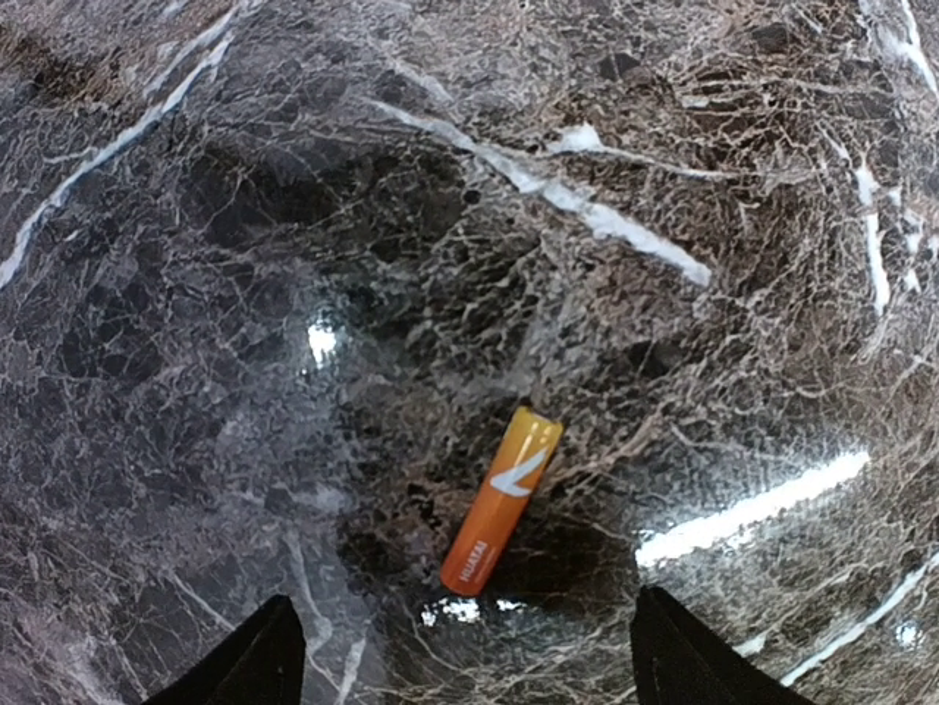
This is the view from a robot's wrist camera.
Operator: Distance the end effector must still advance to draw level with the orange battery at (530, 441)?
A) 162 mm
B) 40 mm
C) 20 mm
D) 81 mm
Robot: C) 20 mm
Operator: Per the end effector's camera, does it need to go up or down to point at the orange battery?
A) down
B) up
Robot: B) up
Operator: Horizontal alignment with the orange battery requires moving which way, left or right?
A) left
B) right
Robot: B) right
